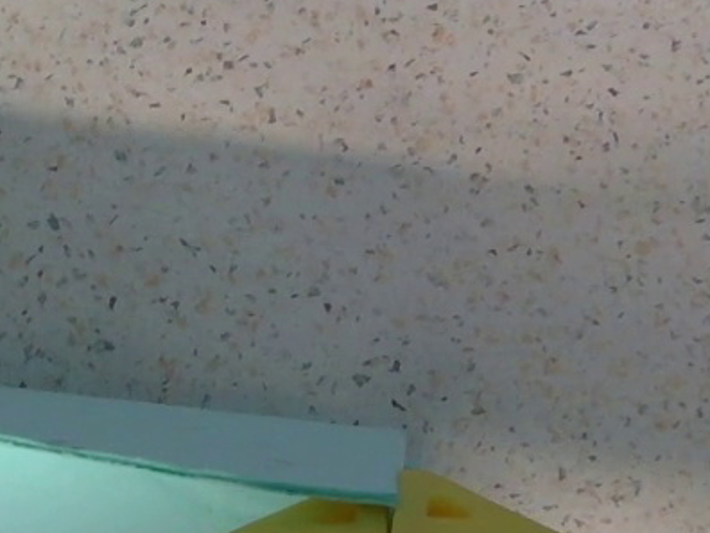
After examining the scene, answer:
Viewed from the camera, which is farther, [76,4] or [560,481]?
[76,4]

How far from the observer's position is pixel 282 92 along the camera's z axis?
202mm

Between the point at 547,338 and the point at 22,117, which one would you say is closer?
the point at 547,338

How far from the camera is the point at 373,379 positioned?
7.36 inches

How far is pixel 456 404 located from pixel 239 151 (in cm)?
9.2

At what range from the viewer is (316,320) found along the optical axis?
0.626ft

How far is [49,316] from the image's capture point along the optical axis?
196 millimetres

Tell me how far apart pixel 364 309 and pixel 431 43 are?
79 millimetres

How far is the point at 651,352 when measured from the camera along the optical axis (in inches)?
7.20

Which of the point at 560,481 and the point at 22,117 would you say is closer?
the point at 560,481

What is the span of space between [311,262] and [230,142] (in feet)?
0.139

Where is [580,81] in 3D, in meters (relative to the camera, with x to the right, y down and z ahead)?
(0.064, -0.053, 0.196)

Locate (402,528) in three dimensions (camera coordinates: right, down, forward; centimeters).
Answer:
(0.5, 2.8, 7.6)

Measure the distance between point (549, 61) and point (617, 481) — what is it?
0.381 ft

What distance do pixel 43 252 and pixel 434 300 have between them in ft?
0.362

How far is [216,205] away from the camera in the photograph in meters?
0.198

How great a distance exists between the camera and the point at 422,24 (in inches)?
7.99

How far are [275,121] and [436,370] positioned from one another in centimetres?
8.3

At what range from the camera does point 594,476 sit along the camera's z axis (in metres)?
0.179

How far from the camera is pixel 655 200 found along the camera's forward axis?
0.189 meters

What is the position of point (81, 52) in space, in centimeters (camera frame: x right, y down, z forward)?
(-8.1, -6.4, 20.9)
